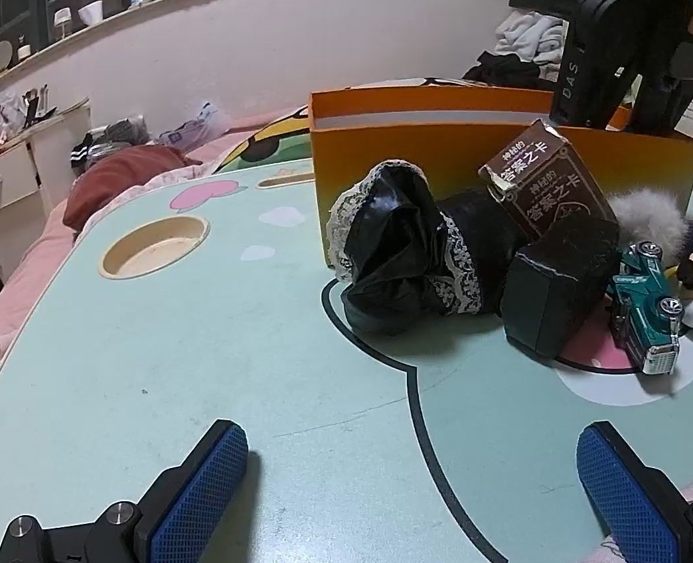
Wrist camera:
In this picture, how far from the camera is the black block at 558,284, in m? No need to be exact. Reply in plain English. The range from the camera to the black block at 558,284 is 0.12 m.
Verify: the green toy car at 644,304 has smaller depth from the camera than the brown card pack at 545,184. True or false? True
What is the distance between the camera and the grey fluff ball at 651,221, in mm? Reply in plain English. The camera is separated from the grey fluff ball at 651,221 by 151 mm.
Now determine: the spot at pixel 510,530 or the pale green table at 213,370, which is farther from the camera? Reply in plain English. From the camera's viewpoint, the farther of the spot at pixel 510,530 and the pale green table at 213,370 is the pale green table at 213,370.
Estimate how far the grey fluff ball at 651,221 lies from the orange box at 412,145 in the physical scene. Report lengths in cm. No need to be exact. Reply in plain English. Between the orange box at 412,145 and the grey fluff ball at 651,221, the distance is 12 cm.
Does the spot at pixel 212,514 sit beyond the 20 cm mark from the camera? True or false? False
